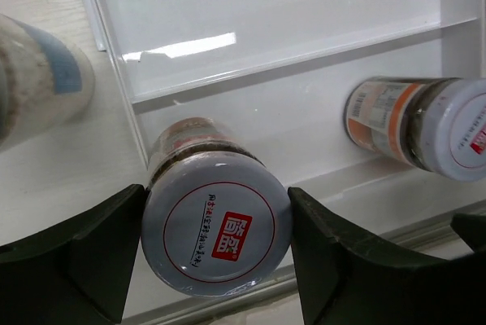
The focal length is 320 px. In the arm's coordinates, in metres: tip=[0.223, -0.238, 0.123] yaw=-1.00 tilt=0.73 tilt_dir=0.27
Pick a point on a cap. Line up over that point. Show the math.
Cap: pixel (217, 221)
Going straight down, the gripper lands at: (214, 193)
Offset right in the image ≈ -0.005 m
Offset up in the image ≈ -0.002 m
Image right, in the arm's axes = (cos(yaw), sin(yaw)) = (cos(-1.00), sin(-1.00)) = (0.540, -0.841)
Image up, in the arm's axes = (-sin(yaw), cos(yaw)) = (0.841, 0.540)
Move = offset right * image right + offset up * image up = -0.005 * (0.540, -0.841) + (-0.002) * (0.841, 0.540) = (-0.004, 0.003) m
Goal = tip + move = (0.223, -0.238) + (-0.004, 0.003) = (0.219, -0.235) m
Distance to move = sqrt((-0.004)^2 + 0.003^2) = 0.005 m
Already lined up (within 0.02 m)? 0.005 < 0.02, so yes
